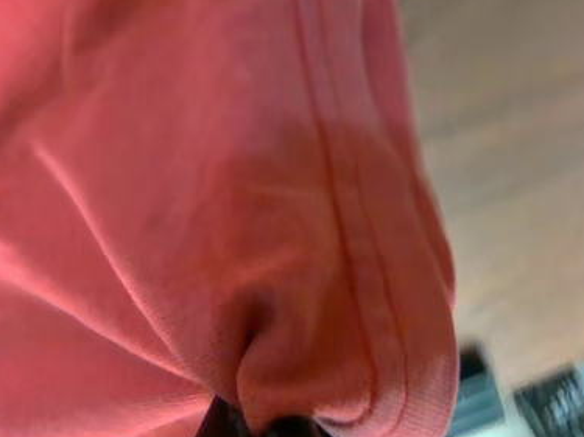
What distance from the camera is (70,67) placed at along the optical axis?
18.5 centimetres

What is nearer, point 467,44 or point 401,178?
point 401,178

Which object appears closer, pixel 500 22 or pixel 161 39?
pixel 161 39

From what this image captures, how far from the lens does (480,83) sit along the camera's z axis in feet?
0.783

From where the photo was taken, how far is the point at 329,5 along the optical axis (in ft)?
0.586

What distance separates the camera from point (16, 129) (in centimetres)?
19.1

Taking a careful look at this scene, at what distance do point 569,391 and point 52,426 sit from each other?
5.461 feet

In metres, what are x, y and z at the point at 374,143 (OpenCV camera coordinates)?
(0.029, -0.026, 0.182)

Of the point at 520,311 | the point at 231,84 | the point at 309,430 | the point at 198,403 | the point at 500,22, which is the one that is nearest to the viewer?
the point at 309,430

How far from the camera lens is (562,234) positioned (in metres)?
0.299

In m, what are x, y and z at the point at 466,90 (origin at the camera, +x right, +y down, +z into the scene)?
(0.079, -0.058, 0.240)

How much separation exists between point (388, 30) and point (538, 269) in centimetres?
18.5

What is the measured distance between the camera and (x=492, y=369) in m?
0.356

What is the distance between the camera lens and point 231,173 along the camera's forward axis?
0.566 feet

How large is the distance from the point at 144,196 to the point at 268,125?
0.053 metres

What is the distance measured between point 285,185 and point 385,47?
0.071 m

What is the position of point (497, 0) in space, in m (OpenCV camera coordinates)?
(0.086, -0.091, 0.220)

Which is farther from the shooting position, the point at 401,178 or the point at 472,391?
the point at 472,391

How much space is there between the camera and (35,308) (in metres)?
0.196

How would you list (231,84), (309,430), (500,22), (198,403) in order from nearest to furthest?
(309,430)
(231,84)
(198,403)
(500,22)

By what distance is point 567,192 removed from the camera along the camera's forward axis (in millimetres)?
283

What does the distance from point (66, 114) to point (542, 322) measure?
311 mm

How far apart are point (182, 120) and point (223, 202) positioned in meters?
0.034
